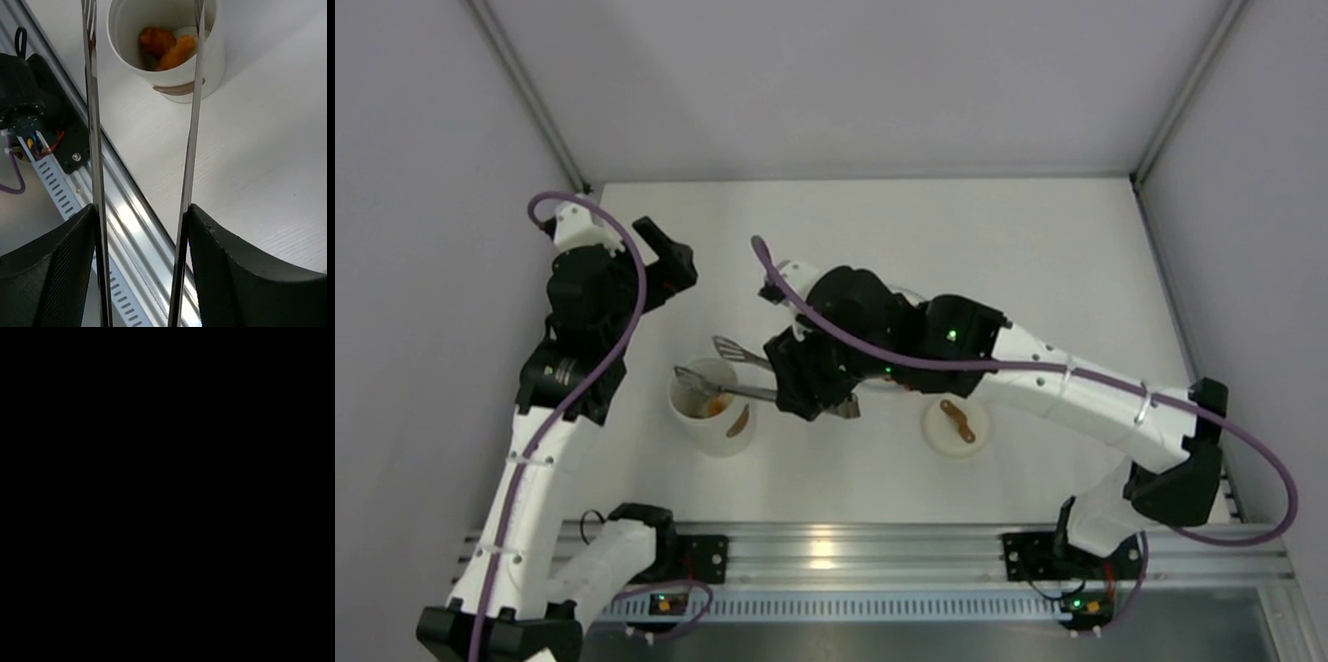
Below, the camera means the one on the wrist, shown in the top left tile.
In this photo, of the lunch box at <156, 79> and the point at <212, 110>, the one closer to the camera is the lunch box at <156, 79>.
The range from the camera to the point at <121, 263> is 0.435 meters.
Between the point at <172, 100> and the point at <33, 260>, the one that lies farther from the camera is the point at <172, 100>.
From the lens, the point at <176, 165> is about 0.412 meters away.
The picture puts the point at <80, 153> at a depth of 0.441 meters.
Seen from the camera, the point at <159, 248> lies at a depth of 0.421 meters.
